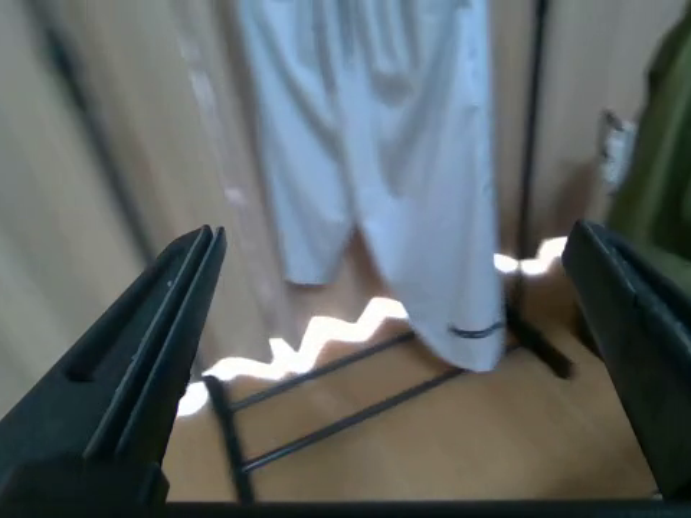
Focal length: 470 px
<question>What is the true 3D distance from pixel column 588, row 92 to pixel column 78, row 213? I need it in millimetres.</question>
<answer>I get 1156 mm.</answer>
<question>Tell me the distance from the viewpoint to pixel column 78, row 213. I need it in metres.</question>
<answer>It's 0.857 m away.</answer>
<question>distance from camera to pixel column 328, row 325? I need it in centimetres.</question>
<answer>125.2 cm, roughly.</answer>
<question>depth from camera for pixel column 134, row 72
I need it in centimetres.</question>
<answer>77.4 cm from the camera.</answer>
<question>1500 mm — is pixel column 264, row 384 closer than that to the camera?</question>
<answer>Yes</answer>
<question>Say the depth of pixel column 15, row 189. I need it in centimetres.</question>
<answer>Pixel column 15, row 189 sits about 79.8 cm away.</answer>
